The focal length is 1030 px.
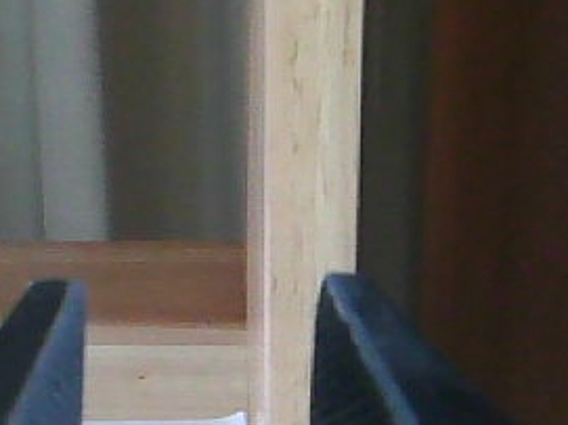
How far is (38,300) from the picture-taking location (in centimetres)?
10.8

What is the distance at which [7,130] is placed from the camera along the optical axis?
24.71 inches

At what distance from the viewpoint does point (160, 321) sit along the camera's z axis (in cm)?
40.9

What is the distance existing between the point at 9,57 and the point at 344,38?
0.498 meters

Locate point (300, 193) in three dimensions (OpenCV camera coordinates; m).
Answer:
(0.003, -0.003, 0.163)

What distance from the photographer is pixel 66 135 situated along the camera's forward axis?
626mm

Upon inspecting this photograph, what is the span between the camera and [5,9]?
60.3cm

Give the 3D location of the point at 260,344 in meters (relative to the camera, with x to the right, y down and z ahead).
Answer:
(-0.004, 0.022, 0.181)

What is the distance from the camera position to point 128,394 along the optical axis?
36.5 cm

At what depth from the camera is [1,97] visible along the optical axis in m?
0.622

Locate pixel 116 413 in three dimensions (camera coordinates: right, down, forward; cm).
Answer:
(-5.7, 6.8, 35.7)

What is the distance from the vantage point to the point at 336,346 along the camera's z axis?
0.118 meters

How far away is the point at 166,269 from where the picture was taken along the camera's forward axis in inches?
17.84
